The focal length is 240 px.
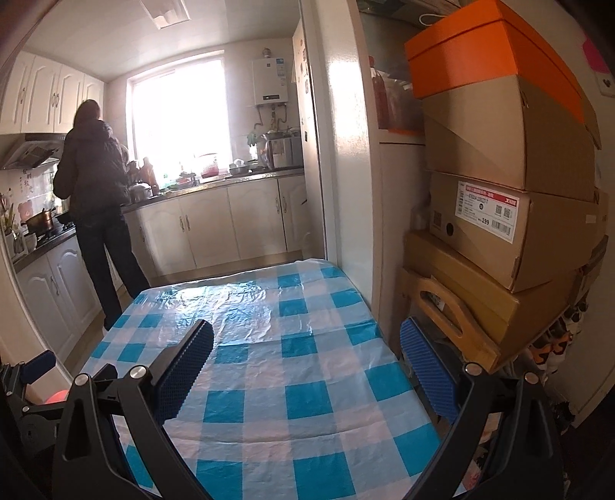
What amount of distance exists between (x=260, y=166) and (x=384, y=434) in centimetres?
214.3

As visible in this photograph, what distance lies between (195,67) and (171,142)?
891 mm

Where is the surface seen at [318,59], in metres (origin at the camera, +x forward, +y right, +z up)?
(0.436, 0.024, 0.479)

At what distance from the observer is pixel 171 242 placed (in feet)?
5.811

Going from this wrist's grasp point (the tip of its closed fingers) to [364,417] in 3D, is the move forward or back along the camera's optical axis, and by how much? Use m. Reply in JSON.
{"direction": "forward", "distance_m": 0.099}

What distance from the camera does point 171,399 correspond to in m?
0.061

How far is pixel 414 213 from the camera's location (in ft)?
1.332

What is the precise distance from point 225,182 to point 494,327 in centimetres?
187.1

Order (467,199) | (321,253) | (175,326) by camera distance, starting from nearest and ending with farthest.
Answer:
(467,199) < (175,326) < (321,253)

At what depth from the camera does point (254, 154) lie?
2133mm

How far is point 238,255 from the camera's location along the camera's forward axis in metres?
1.957

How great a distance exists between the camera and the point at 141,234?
5.496ft

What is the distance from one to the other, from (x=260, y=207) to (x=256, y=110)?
3.451ft

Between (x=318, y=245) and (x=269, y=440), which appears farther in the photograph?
(x=318, y=245)

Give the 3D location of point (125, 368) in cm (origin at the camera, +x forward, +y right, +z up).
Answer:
(29.7, -33.5, -20.7)

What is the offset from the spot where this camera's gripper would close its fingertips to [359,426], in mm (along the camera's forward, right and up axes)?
(89, 57, -162)

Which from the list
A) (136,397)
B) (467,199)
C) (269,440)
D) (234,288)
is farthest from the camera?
(234,288)

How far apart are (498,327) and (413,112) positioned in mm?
421

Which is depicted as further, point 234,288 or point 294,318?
point 234,288

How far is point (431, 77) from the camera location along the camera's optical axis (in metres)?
0.238

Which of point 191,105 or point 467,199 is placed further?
point 191,105

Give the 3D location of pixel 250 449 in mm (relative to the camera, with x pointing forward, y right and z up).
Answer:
(195, -67, -219)

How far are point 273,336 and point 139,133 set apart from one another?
2.689 m

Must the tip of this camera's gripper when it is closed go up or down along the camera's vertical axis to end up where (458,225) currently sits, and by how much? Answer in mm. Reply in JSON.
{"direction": "up", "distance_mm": 78}

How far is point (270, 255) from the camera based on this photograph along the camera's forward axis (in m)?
2.020

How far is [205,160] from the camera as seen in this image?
2059mm

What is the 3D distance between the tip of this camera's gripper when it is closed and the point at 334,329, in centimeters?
28.5
